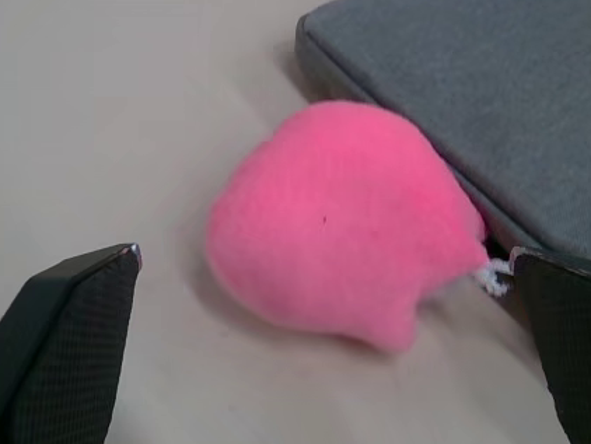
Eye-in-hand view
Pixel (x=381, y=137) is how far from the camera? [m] About 0.193 m
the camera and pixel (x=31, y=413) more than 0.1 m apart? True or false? False
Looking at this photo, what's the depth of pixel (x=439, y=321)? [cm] About 20.8 cm
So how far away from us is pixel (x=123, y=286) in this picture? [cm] About 9.4 cm
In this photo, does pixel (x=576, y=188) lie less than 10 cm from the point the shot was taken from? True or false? False
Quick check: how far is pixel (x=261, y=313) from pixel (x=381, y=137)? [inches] About 2.9 in
